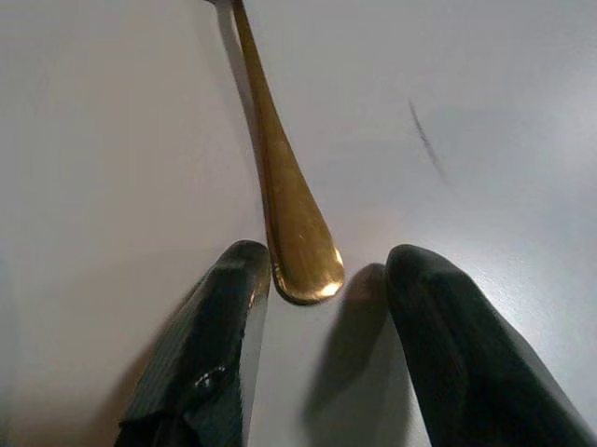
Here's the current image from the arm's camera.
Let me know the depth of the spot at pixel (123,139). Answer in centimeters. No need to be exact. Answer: 11 centimeters
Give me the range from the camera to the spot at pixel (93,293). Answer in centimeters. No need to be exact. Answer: 10 centimeters
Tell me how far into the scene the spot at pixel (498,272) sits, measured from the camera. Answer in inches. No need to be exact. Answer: 4 inches
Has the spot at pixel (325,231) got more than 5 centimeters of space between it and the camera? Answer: yes
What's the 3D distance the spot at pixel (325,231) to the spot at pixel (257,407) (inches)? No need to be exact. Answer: 2 inches
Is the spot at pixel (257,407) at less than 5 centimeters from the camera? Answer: no
